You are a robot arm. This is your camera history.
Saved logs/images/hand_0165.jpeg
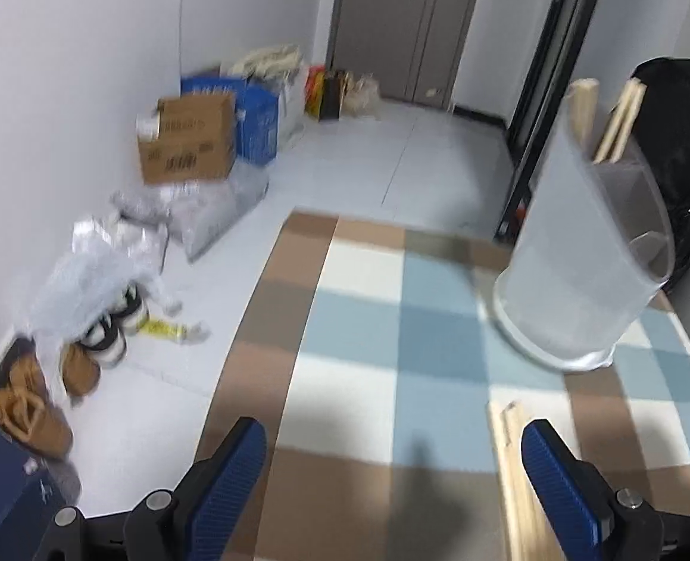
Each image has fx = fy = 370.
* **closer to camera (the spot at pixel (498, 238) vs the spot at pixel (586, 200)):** the spot at pixel (586, 200)
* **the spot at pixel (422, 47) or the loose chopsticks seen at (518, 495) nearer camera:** the loose chopsticks seen at (518, 495)
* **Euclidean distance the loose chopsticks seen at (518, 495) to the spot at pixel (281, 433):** 138mm
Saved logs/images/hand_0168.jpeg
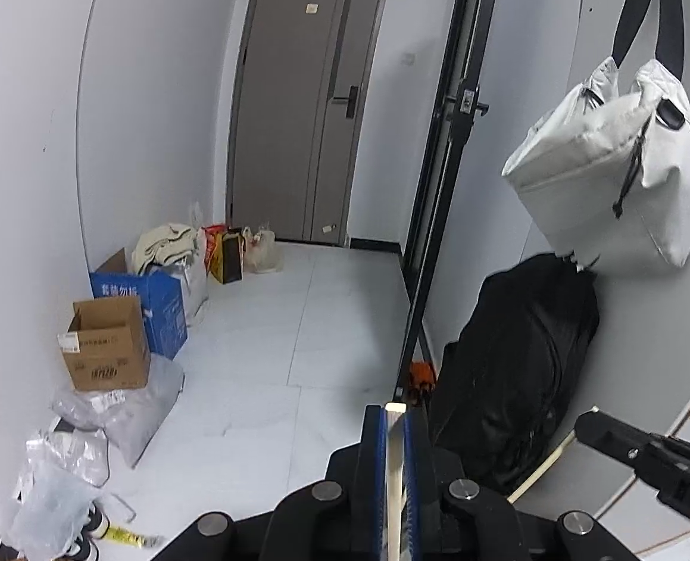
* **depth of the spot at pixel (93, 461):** 776mm
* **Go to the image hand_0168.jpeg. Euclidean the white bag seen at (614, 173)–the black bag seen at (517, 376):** 305mm
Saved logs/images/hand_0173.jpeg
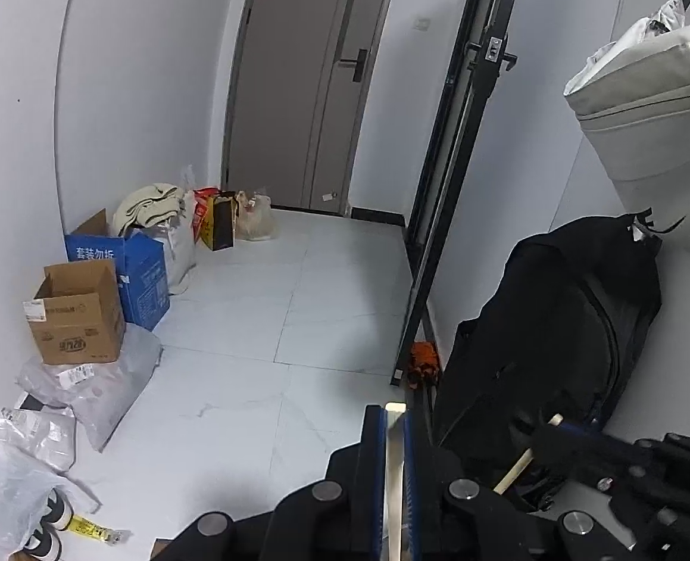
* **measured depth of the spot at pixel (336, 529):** 64mm
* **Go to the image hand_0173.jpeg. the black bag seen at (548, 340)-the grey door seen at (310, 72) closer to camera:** the black bag
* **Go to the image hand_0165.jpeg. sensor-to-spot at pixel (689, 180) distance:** 288mm
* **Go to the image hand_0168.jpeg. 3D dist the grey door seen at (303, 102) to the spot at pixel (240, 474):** 2096mm
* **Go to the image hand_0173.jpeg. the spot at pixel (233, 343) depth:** 1196mm
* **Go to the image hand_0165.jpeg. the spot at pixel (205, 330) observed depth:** 761mm
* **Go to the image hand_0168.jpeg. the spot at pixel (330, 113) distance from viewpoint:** 2191mm
